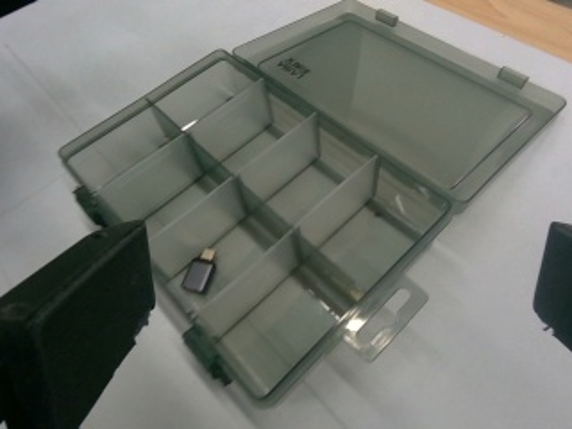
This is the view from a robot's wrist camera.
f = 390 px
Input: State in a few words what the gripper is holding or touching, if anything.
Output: Nothing; the gripper is empty.
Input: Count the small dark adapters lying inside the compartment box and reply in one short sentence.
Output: There is one small dark adapter in the box.
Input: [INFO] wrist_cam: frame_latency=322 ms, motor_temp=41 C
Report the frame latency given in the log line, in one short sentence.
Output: The frame latency is 322 ms.
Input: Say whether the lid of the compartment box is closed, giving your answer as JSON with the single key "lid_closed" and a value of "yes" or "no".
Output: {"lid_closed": "no"}
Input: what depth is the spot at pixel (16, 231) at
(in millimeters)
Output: 268 mm
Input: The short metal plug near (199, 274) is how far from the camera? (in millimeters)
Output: 225 mm
